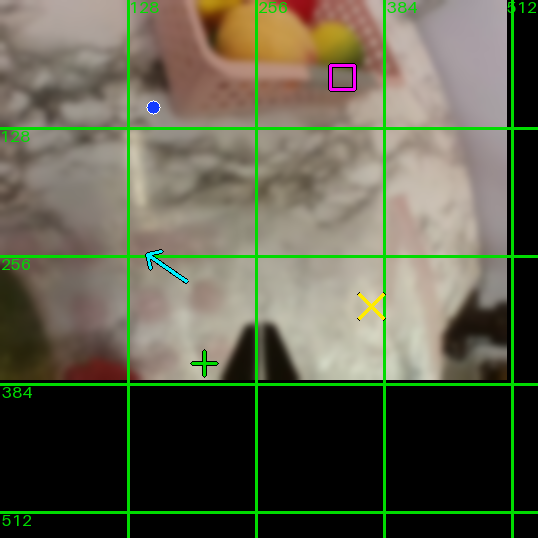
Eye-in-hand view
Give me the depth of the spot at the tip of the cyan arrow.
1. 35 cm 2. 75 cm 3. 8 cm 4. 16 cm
4
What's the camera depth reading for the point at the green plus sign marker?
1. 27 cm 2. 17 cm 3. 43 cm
2
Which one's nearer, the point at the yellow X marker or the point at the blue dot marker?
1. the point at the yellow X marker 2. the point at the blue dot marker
2
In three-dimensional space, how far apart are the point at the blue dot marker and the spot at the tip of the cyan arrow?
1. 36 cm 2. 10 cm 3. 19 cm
2
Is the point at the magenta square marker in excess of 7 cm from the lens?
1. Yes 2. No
1
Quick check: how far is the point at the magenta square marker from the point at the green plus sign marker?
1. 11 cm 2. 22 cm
2
